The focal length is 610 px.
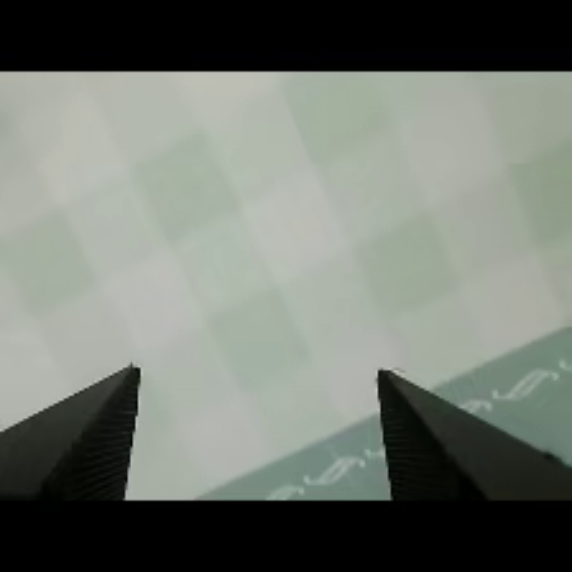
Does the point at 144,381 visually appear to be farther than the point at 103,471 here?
Yes

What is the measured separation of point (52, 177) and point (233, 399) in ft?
0.46

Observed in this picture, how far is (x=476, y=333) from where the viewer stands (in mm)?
299

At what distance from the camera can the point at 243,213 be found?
0.950ft

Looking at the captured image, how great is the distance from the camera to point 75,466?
8.6 centimetres

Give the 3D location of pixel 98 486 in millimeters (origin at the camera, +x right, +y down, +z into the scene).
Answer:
(-27, 30, 98)

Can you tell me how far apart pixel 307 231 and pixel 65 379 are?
14.4cm

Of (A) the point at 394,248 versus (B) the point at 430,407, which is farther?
(A) the point at 394,248

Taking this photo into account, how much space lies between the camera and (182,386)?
1.020ft

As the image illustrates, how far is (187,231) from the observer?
293 millimetres

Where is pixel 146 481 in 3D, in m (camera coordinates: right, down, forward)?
(-0.063, 0.098, 0.324)

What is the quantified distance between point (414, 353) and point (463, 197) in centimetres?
7.8

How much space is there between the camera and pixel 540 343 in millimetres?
298

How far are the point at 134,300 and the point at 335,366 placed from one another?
0.344 feet

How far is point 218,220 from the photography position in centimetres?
29.1

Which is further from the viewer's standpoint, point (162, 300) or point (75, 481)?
point (162, 300)

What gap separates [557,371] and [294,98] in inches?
7.20

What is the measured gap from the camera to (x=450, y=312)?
297 mm

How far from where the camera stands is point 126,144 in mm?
284

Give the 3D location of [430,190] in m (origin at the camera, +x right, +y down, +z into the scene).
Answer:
(0.076, -0.049, 0.283)

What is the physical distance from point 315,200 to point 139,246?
0.09 m
